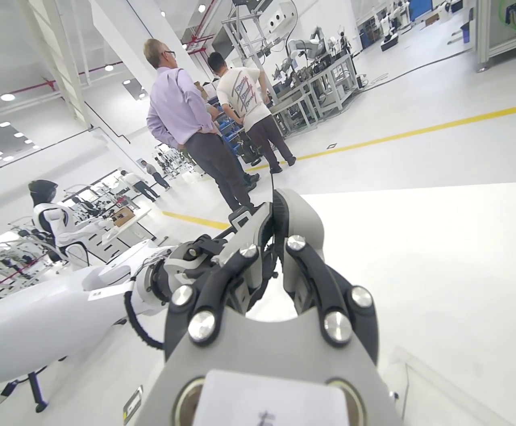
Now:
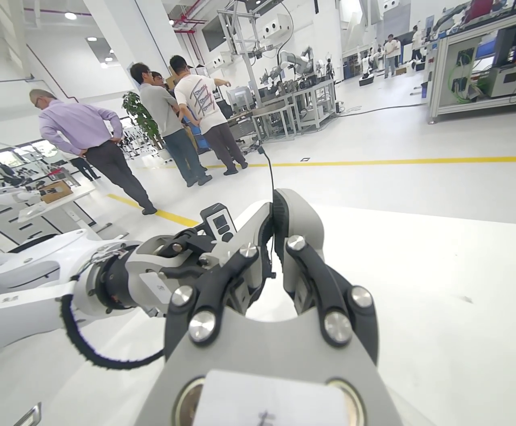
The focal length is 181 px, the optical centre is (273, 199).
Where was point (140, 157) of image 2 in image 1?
[180, 175]
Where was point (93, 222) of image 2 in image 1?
[154, 237]
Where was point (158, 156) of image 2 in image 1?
[194, 171]
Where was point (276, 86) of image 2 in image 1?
[290, 77]
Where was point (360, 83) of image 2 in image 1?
[382, 48]
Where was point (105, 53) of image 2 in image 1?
[138, 90]
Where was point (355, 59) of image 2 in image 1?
[373, 22]
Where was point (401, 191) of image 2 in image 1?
[452, 159]
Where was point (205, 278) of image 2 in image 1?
on the gripper
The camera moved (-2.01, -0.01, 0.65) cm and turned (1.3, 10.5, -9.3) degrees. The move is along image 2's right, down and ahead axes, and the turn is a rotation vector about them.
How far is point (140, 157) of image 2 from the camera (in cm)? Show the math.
In image 1: (180, 175)
Lens distortion: small
Corrected for the turn = (180, 175) rotated by (-1.3, -10.5, 9.3) degrees = (139, 157)
Disparity in x = 139 - 140 = -1 px, too small to triangulate
Depth ~ 565.6 cm
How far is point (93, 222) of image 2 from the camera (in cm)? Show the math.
In image 1: (154, 237)
Lens distortion: small
Corrected for the turn = (154, 237) rotated by (-1.3, -10.5, 9.3) degrees = (93, 222)
Disparity in x = 93 - 93 = 0 px, too small to triangulate
Depth ~ 286.5 cm
